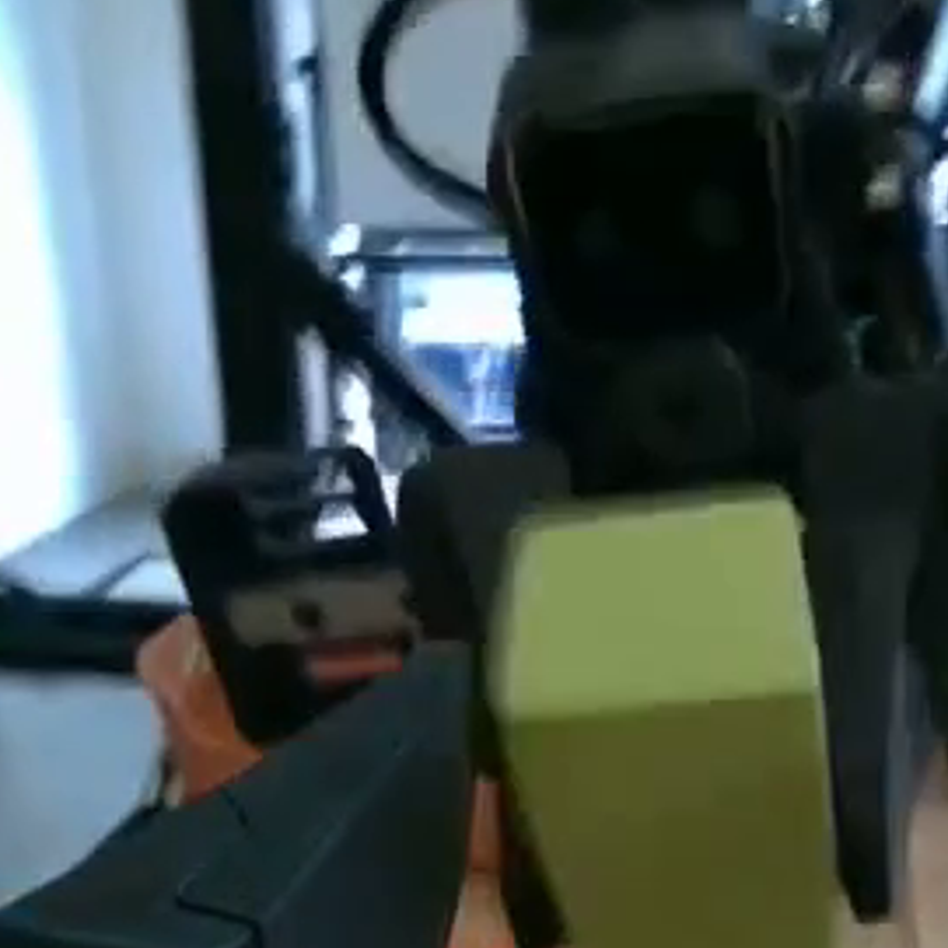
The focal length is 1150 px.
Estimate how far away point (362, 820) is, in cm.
7.3
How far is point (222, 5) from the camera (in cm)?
49.9
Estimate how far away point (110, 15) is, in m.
3.01
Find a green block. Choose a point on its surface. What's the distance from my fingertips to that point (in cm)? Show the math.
Where the fingertips would meet: pixel (733, 688), depth ~ 10.9 cm
Green block: pixel (666, 750), depth ~ 10.4 cm
Ahead = object depth - fingertip depth = 10.4 - 10.9 = -0.5 cm
Right of the fingertips ~ -0.7 cm
Down from the fingertips ~ 0.5 cm
Total distance = sqrt(ahead**2 + right**2 + down**2) = sqrt((-0.5)**2 + (-0.7)**2 + 0.5**2) = 1.0 cm
